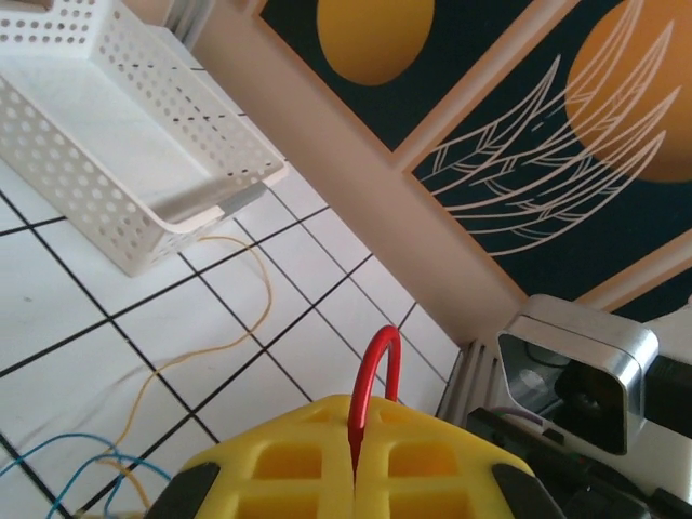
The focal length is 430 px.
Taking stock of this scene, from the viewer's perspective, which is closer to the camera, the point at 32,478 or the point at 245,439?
the point at 245,439

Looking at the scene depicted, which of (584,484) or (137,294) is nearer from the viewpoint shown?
(584,484)

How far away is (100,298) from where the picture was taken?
34.3cm

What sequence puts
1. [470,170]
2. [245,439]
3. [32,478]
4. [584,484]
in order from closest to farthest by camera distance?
[245,439] → [584,484] → [32,478] → [470,170]

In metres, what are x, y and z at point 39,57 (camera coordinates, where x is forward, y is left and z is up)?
(0.450, 0.324, 0.217)

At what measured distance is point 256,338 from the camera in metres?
0.420

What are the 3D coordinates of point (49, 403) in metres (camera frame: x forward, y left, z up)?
(0.278, 0.193, -0.093)

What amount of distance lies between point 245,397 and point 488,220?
445 mm

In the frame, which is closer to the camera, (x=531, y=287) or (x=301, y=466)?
(x=301, y=466)

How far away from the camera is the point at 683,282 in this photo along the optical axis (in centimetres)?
56.4

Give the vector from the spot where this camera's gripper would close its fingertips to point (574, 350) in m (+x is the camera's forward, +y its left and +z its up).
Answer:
(0.035, -0.068, 0.007)

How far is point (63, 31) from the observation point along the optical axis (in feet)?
1.488

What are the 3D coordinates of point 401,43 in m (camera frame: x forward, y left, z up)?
(0.609, -0.083, 0.312)

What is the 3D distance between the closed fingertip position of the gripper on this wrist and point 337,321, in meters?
0.422

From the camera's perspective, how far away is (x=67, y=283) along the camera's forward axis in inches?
13.12

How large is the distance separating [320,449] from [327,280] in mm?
480

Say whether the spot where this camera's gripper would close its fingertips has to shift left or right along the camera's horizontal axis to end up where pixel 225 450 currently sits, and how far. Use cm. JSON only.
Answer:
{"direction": "left", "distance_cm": 2.1}

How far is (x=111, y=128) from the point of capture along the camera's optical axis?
1.525 ft

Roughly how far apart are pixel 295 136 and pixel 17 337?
0.525m

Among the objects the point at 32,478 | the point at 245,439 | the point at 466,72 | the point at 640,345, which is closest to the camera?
the point at 245,439

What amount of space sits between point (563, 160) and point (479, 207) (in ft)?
0.420

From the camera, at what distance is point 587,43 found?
1.708ft

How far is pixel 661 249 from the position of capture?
22.13 inches

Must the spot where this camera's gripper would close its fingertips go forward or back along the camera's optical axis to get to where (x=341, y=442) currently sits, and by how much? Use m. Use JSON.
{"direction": "back", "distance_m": 0.023}

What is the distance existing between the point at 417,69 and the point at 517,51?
0.134 metres

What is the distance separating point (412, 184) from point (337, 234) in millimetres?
146

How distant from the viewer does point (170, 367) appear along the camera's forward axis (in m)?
0.346
